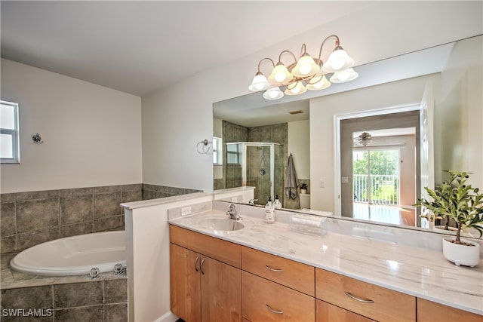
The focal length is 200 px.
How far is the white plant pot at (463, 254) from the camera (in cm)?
94.0
